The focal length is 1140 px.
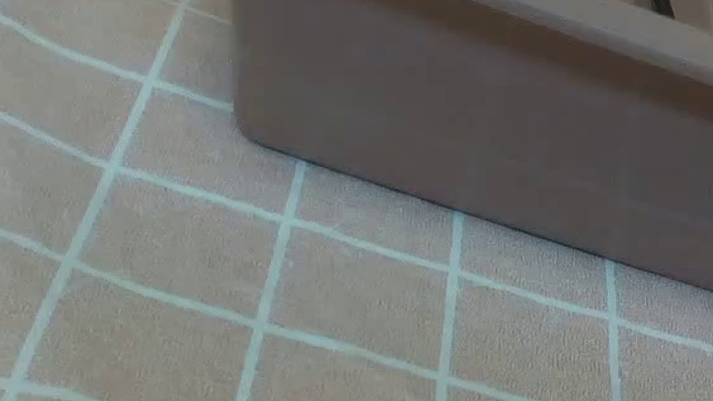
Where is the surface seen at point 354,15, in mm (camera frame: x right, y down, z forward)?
(0, -43, 270)

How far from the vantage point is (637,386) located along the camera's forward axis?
11.78 inches

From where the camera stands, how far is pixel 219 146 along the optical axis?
12.46 inches

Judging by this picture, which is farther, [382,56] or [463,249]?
[463,249]

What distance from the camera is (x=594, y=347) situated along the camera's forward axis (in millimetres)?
305

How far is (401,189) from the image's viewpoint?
322mm

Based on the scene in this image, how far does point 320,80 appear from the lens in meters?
0.291

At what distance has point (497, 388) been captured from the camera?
0.283 meters

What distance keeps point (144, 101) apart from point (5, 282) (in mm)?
78

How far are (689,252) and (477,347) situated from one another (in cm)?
7.2

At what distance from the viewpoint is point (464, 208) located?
32.2 cm

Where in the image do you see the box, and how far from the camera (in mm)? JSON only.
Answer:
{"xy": [568, 160], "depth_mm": 296}

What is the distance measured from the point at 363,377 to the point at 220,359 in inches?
1.38

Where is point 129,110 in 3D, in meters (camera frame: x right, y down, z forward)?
(-0.062, -0.024, 0.316)

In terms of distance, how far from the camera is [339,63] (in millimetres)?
285

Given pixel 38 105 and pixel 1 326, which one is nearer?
pixel 1 326

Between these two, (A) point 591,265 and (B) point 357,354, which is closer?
(B) point 357,354

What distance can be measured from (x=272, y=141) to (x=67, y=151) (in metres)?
0.055
